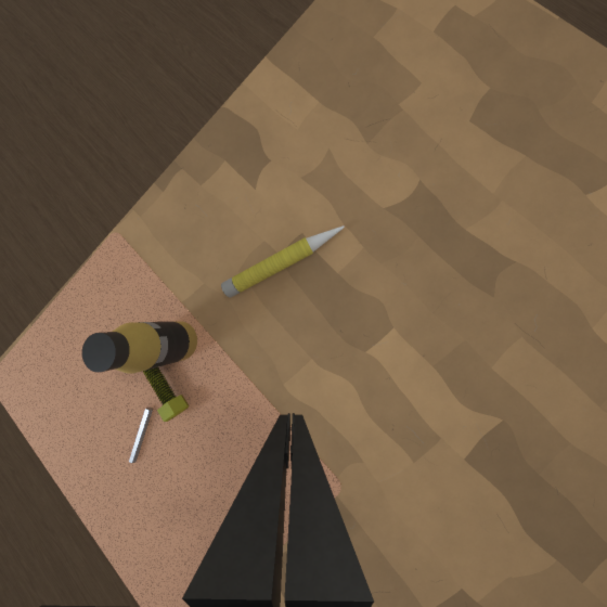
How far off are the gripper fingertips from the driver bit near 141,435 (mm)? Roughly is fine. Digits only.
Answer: 259
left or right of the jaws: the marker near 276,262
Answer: left
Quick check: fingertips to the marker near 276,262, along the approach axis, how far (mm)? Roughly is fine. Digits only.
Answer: 170
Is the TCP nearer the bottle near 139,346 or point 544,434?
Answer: bottle near 139,346
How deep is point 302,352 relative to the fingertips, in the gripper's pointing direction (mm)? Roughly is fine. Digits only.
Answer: 129
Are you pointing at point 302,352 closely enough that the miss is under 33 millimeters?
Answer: no
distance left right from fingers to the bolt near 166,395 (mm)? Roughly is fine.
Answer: 137 to the left
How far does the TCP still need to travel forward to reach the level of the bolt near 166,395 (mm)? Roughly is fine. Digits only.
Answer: 107
